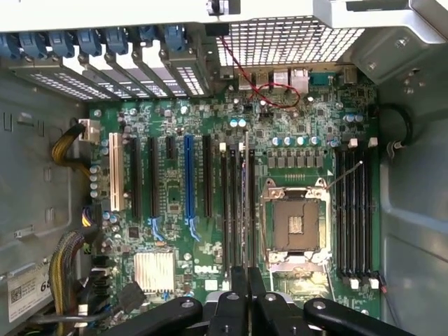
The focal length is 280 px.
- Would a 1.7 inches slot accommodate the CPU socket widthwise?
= no
